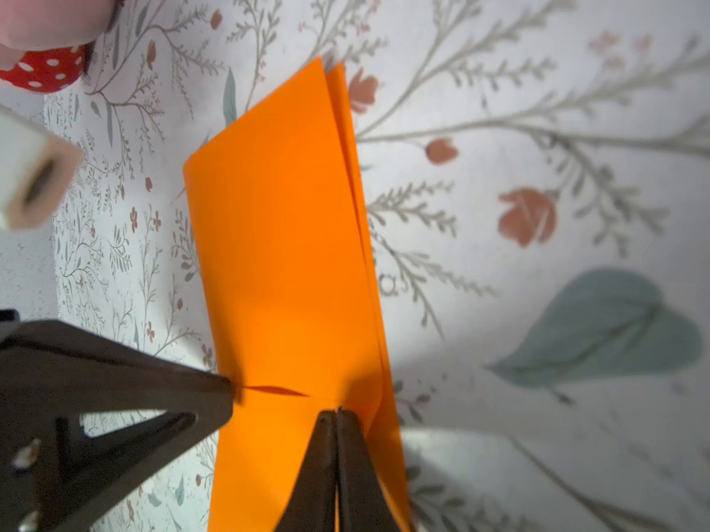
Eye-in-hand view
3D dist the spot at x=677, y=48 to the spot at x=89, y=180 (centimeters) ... 40
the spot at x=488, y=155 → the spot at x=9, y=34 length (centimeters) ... 30
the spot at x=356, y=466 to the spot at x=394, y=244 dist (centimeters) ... 5
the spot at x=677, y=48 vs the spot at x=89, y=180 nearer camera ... spot at x=677, y=48
